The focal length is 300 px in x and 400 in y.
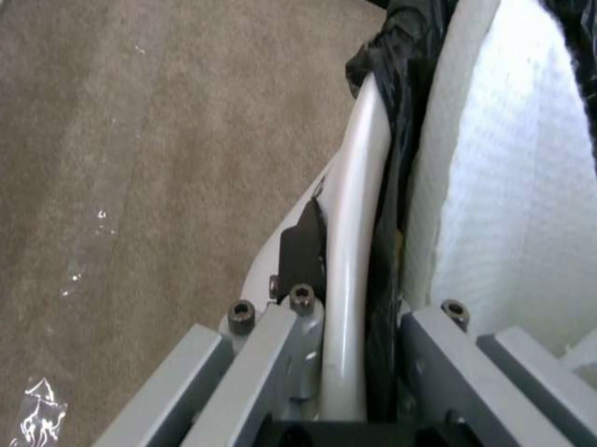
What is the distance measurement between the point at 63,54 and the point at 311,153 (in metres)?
0.47

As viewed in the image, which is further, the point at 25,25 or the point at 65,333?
the point at 25,25

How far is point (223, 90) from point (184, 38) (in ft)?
0.39

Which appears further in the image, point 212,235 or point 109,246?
point 212,235

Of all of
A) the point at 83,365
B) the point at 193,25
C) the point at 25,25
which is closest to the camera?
the point at 83,365

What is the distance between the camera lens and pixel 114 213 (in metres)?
0.48

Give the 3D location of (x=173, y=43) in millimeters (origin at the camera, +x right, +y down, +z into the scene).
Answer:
(-254, -274, 618)

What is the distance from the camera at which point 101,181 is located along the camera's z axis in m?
0.48

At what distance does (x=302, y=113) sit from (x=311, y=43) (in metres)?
0.18

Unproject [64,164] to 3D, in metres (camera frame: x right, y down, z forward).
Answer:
(-0.366, -0.068, 0.474)

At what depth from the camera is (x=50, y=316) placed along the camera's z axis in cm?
40.8

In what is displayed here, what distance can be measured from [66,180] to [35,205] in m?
0.05

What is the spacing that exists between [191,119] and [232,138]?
80 mm

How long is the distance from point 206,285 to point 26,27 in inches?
18.09

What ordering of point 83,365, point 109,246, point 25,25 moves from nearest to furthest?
1. point 83,365
2. point 109,246
3. point 25,25

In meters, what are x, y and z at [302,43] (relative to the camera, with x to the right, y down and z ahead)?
(0.012, -0.336, 0.757)

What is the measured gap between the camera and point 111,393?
1.331 ft

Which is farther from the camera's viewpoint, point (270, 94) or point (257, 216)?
point (270, 94)

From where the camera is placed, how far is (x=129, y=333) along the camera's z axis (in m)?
0.43

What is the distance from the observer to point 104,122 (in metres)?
0.52

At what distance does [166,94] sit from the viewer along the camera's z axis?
576 mm

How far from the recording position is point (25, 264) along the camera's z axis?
41.6 centimetres

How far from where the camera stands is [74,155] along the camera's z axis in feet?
1.59
